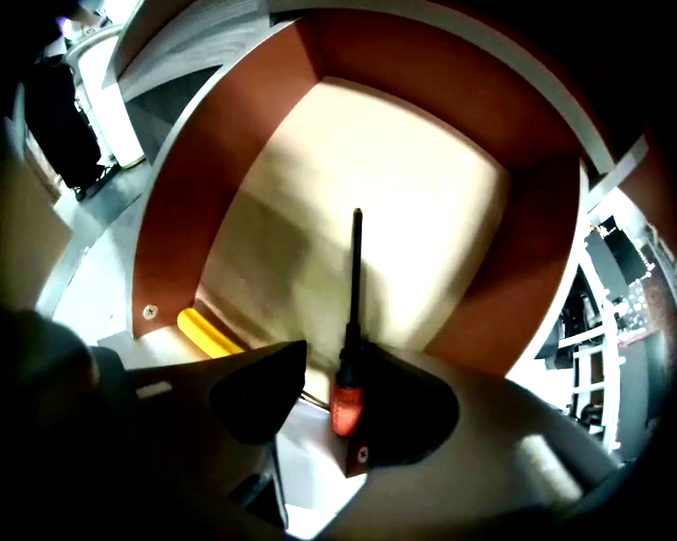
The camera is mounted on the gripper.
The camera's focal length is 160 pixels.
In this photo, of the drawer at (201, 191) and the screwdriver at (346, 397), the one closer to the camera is the drawer.
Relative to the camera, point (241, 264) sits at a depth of 0.103 m.
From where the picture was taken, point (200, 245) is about 0.094 m away.
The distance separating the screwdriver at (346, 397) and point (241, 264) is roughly 0.121 m.
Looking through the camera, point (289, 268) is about 0.101 m away.
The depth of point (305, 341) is 0.102 m.
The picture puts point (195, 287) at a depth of 0.106 m.
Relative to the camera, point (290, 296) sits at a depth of 0.102 m.
